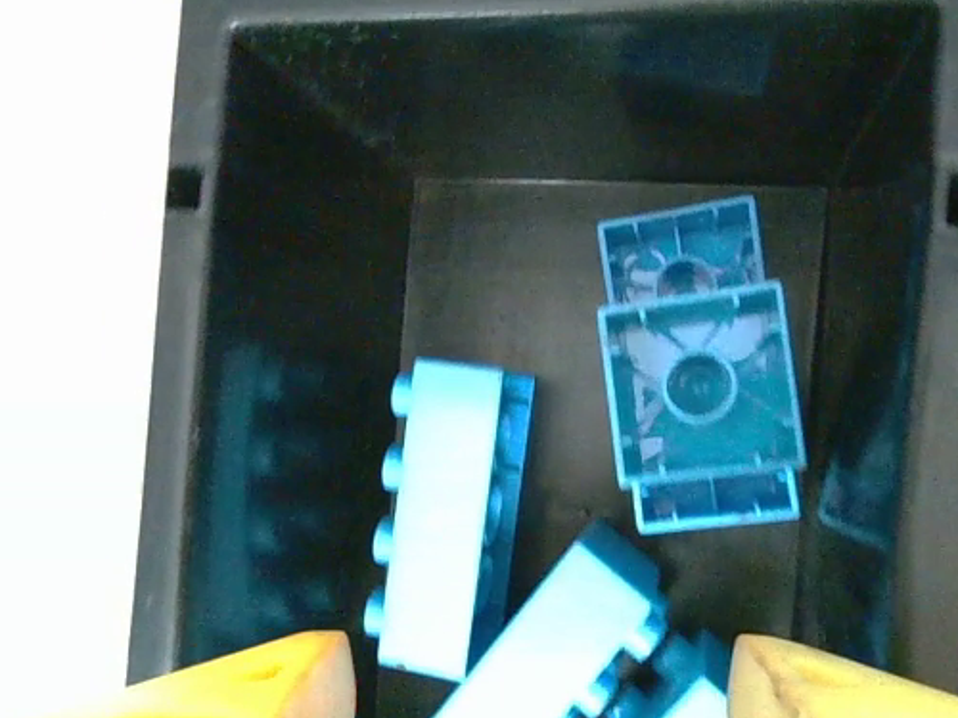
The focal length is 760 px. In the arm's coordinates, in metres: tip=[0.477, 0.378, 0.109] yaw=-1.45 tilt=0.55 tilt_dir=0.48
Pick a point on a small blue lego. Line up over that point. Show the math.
Small blue lego: at (719, 502)
Going straight down, the gripper lands at: (598, 588)
Error right in the picture ~ 0.022 m
Error up in the picture ~ 0.016 m
Picture right, in the arm's axes = (cos(yaw), sin(yaw)) = (cos(-1.45), sin(-1.45)) = (0.121, -0.993)
Picture up, in the arm's axes = (-sin(yaw), cos(yaw)) = (0.993, 0.121)
Move = error right * picture right + error up * picture up = 0.022 * (0.121, -0.993) + 0.016 * (0.993, 0.121) = (0.019, -0.020) m
New position = tip + move = (0.477, 0.378) + (0.019, -0.020) = (0.496, 0.358) m
Length of the move = sqrt(0.019**2 + (-0.020)**2) = 0.028 m
Lined up before the move (within 0.02 m)? 0.028 >= 0.02, so no
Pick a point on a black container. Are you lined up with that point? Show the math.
Black container: at (409, 138)
Going straight down, the gripper lands at: (598, 588)
Error right in the picture ~ -0.041 m
Error up in the picture ~ 0.093 m
Picture right, in the arm's axes = (cos(yaw), sin(yaw)) = (cos(-1.45), sin(-1.45)) = (0.121, -0.993)
Picture up, in the arm's axes = (-sin(yaw), cos(yaw)) = (0.993, 0.121)
Move = error right * picture right + error up * picture up = -0.041 * (0.121, -0.993) + 0.093 * (0.993, 0.121) = (0.087, 0.052) m
New position = tip + move = (0.477, 0.378) + (0.087, 0.052) = (0.564, 0.430) m
Length of the move = sqrt(0.087**2 + 0.052**2) = 0.101 m
Lined up (within 0.02 m)? 0.101 >= 0.02, so no
